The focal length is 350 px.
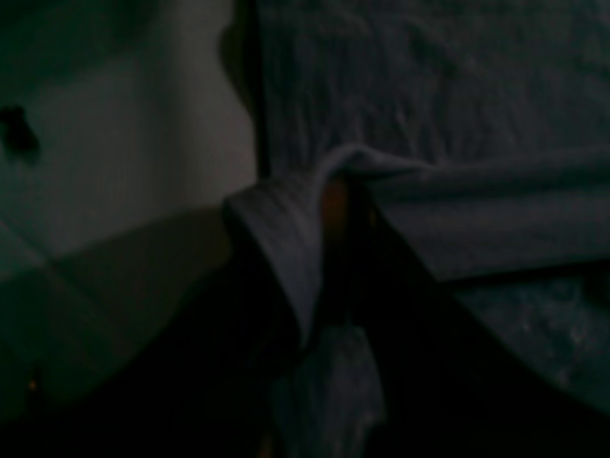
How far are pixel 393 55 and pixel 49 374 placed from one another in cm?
18.6

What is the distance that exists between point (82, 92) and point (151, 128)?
30 millimetres

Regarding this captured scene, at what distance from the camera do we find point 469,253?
14.0 centimetres

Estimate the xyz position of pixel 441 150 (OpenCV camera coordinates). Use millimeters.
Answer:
(59, -34, 144)

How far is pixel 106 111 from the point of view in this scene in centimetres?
14.3

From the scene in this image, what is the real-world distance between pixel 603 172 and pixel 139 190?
201 millimetres

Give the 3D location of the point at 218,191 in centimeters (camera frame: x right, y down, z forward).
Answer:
(-3.4, -1.5, 14.3)

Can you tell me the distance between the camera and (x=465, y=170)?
14.2cm

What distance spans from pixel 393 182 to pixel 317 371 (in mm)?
79

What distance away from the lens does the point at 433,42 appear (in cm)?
15.1

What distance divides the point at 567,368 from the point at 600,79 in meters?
0.136

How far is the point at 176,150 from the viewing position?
14.4cm

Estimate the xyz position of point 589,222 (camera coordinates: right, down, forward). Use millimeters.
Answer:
(128, -3, 144)

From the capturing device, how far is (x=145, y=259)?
5.51 inches

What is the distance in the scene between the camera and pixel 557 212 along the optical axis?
144 millimetres

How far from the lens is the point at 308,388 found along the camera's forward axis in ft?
0.418

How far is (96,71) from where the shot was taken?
144 millimetres

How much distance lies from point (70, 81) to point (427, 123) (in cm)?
14.6
